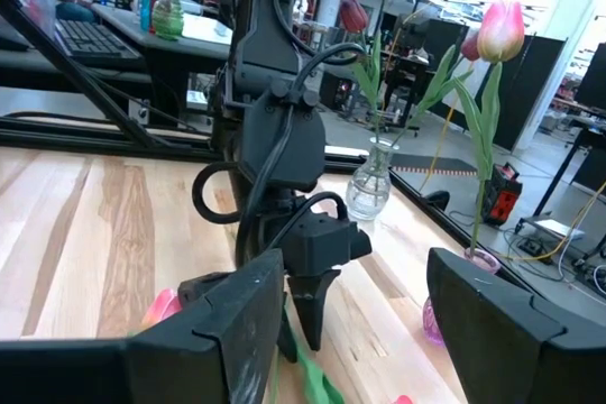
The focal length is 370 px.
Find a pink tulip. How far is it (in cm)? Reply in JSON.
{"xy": [501, 39], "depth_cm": 28.6}
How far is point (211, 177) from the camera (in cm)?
63.9
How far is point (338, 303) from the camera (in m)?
0.43
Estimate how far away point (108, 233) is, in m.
0.44
